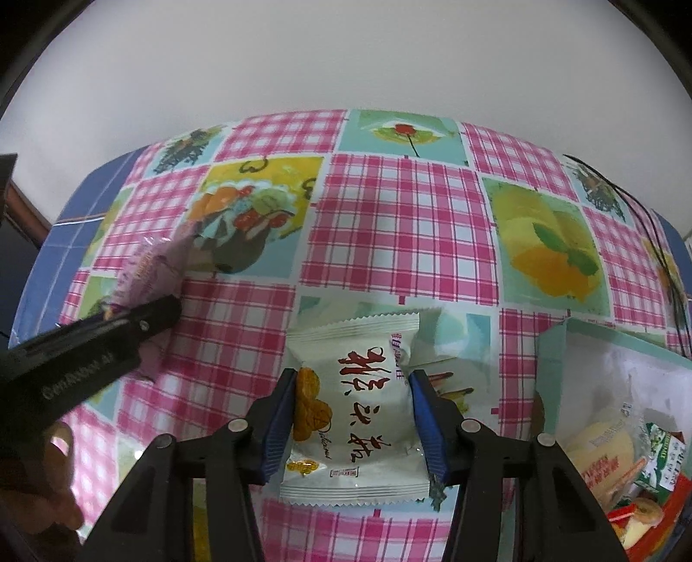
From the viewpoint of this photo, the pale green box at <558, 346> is 0.11 meters away.
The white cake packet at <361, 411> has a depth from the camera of 0.10 meters.
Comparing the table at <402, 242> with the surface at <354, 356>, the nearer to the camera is the surface at <354, 356>.
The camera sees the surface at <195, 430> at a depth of 0.12 meters.
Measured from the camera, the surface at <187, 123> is 0.24 meters away.
